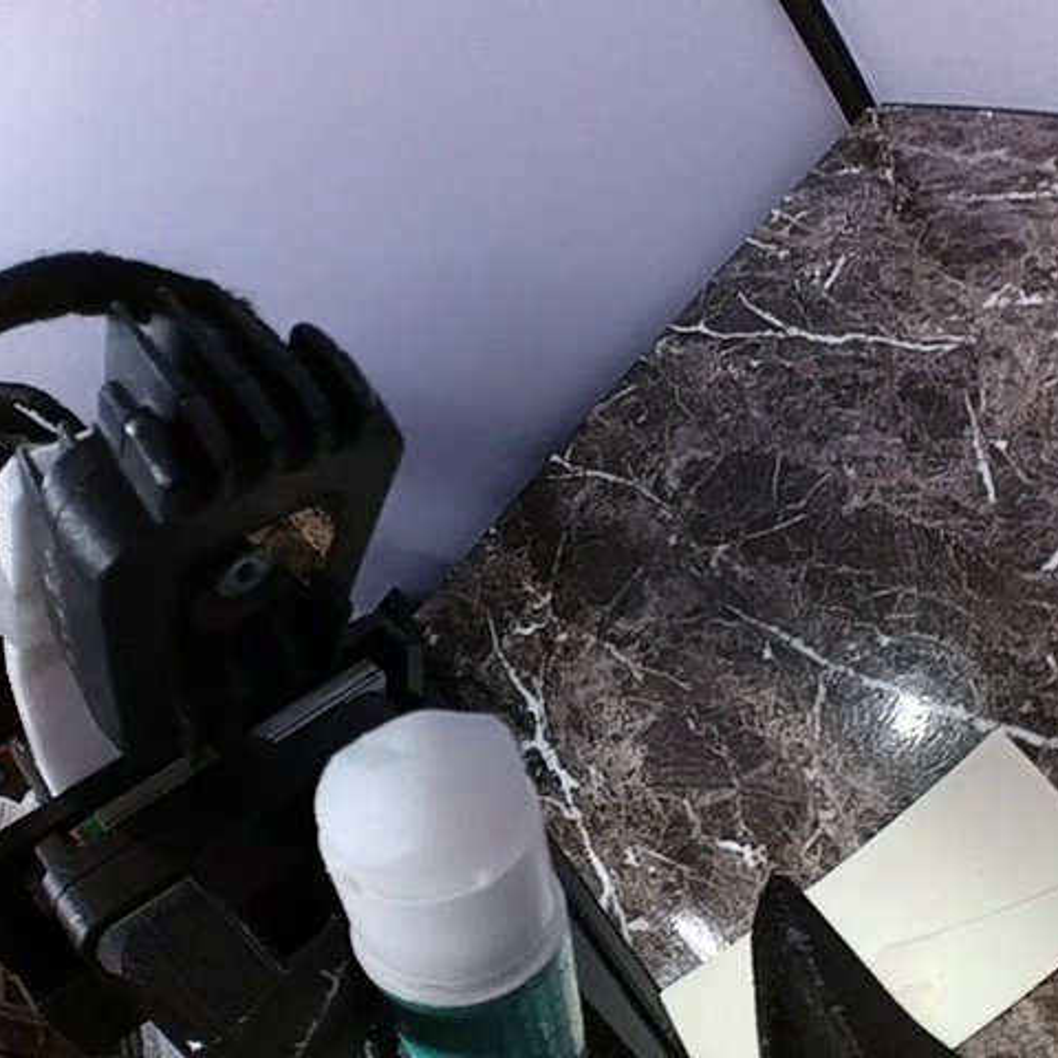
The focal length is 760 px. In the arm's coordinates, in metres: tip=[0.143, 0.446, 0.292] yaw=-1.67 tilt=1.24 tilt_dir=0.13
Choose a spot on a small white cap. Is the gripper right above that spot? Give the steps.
Small white cap: pixel (435, 858)
Where the gripper would land: (936, 990)
Gap right in the picture: about 0.015 m (measured parallel to the ground, though from here the point appears left of the landing spot)
Gap up in the picture: about -0.005 m (measured parallel to the ground, though from here the point appears above the landing spot)
Picture right, in the arm's axes = (cos(yaw), sin(yaw)) = (cos(-1.67), sin(-1.67)) = (-0.099, -0.995)
Picture up, in the arm's axes = (-sin(yaw), cos(yaw)) = (0.995, -0.099)
Move = gap right * picture right + gap up * picture up = 0.015 * (-0.099, -0.995) + (-0.005) * (0.995, -0.099) = (-0.006, -0.014) m
Target = tip + move = (0.143, 0.446) + (-0.006, -0.014) = (0.137, 0.432) m
Distance to move = sqrt((-0.006)^2 + (-0.014)^2) = 0.015 m
Lined up (within 0.02 m)? 0.015 < 0.02, so yes
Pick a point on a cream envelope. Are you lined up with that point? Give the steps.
Cream envelope: pixel (988, 882)
Where the gripper would land: (936, 990)
Gap right in the picture: about 0.033 m
Gap up in the picture: about 0.042 m
Picture right, in the arm's axes = (cos(yaw), sin(yaw)) = (cos(-1.67), sin(-1.67)) = (-0.099, -0.995)
Picture up, in the arm's axes = (-sin(yaw), cos(yaw)) = (0.995, -0.099)
Move = gap right * picture right + gap up * picture up = 0.033 * (-0.099, -0.995) + 0.042 * (0.995, -0.099) = (0.039, -0.037) m
Target = tip + move = (0.143, 0.446) + (0.039, -0.037) = (0.182, 0.409) m
Distance to move = sqrt(0.039^2 + (-0.037)^2) = 0.054 m
Lined up (within 0.02 m)? 0.054 >= 0.02, so no
